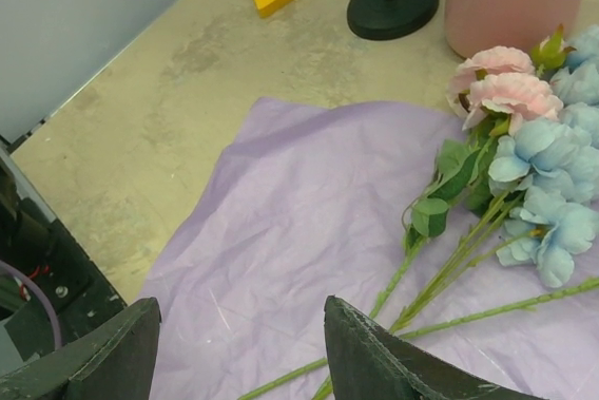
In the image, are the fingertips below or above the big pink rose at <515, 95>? below
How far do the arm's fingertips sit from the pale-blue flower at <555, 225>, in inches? 12.7
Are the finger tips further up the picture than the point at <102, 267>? no
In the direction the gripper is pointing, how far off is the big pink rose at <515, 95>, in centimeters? 26.1
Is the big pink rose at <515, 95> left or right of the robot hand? right
